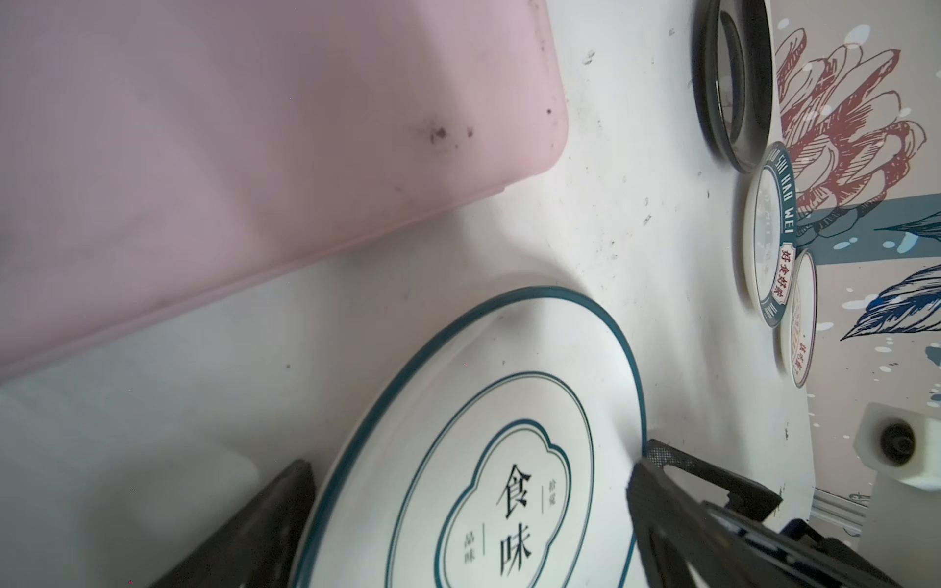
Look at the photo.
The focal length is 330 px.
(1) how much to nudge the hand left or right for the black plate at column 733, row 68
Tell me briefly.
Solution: It comes to 235 mm right.
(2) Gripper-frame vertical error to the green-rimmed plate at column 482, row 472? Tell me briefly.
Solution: The gripper should go 31 mm down.
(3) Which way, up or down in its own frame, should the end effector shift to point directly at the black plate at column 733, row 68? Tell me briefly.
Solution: Go up.
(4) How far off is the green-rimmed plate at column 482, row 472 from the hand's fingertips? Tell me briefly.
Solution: I estimate 39 mm.
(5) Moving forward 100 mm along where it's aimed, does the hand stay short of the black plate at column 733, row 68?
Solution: Yep.
